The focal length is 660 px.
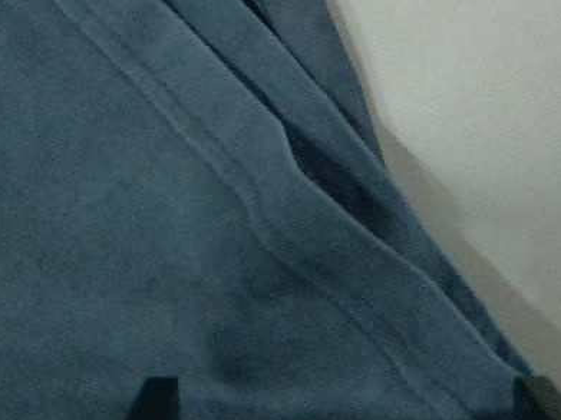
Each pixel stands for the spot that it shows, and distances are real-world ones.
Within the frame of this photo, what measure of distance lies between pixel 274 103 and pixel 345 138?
2.2 centimetres

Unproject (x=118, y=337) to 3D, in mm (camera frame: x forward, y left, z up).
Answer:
(184, 44, -34)

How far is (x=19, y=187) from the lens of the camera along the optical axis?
0.629 feet

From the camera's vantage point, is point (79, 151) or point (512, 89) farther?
point (79, 151)

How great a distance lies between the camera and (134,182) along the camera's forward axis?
186 mm

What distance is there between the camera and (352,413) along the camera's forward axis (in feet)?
0.56

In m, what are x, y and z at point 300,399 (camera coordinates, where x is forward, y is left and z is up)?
(0.174, -0.005, -0.048)

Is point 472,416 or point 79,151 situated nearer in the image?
point 472,416

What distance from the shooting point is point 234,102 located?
177 mm

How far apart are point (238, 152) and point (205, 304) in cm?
4.1

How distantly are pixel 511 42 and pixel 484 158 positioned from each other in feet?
0.10

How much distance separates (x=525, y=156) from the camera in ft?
0.55

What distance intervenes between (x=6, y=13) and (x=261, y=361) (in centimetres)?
12.4

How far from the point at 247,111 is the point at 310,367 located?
0.227ft

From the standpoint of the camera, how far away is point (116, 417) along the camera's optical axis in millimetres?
186

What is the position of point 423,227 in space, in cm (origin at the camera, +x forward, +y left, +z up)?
(17.0, -3.7, -0.4)

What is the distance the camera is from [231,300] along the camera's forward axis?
0.18 meters

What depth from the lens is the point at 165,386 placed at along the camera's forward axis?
0.14 m

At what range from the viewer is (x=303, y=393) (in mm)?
174

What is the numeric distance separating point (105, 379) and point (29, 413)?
0.03 meters
